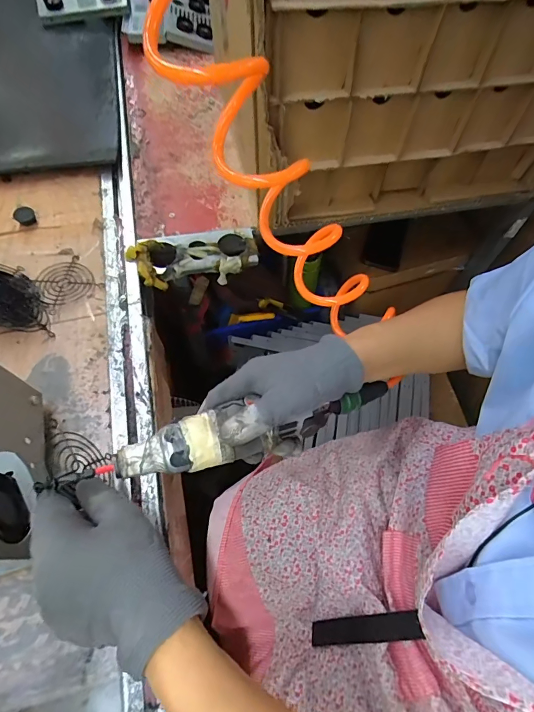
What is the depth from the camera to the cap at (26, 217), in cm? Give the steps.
Edges: (12, 217), (37, 217)
True size across the line of sight ≈ 3.1 cm
Size in pixels = 37 − 12 = 25 px
Focal length ≈ 380 px
Distance = focal length × true size / size in pixels = 380 × 3.1 / 25 = 47.1 cm
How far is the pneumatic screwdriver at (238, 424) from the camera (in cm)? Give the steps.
Edges: (94, 473), (386, 386)
True size across the line of sight ≈ 25.2 cm
Size in pixels = √((386 − 94)² + (473 − 386)²) = 305 px
Distance = focal length × true size / size in pixels = 380 × 25.2 / 305 = 31.4 cm
